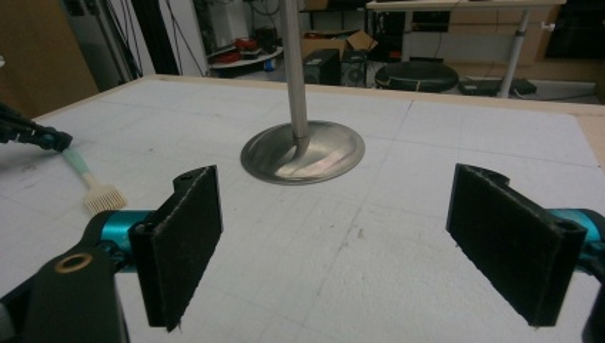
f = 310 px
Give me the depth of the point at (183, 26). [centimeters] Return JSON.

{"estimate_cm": 233.5}

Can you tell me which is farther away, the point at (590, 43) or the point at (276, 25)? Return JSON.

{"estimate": "point at (276, 25)"}

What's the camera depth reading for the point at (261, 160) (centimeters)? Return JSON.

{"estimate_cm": 35.4}

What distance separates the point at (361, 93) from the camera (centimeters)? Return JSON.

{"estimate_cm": 51.3}

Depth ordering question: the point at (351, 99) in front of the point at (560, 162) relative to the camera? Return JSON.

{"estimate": false}

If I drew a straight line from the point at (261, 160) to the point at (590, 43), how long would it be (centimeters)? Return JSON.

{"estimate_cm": 250.9}

